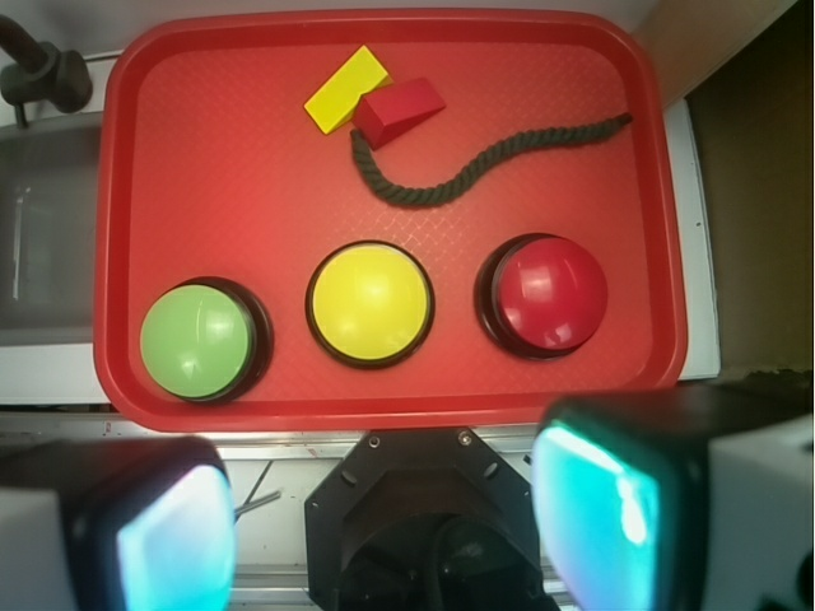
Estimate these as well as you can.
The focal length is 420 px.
The estimated width of the yellow block located at (344, 89) is 2.5 centimeters.
The estimated width of the yellow button located at (368, 302) is 7.8 centimeters.
The estimated width of the red block located at (397, 110) is 3.4 centimeters.
The longest visible dimension of the yellow block located at (344, 89) is 6.3 centimeters.
Along the camera's viewing axis, the red button located at (550, 292) is 26.4 centimeters out.
Measured point to point, the red button located at (550, 292) and the green button located at (198, 343) are 22.0 centimeters apart.
For the green button located at (198, 343) versus the yellow block located at (344, 89), the deeper object is the yellow block.
The vector from the yellow block located at (344, 89) to the red block located at (397, 110) has a length of 4.2 centimeters.
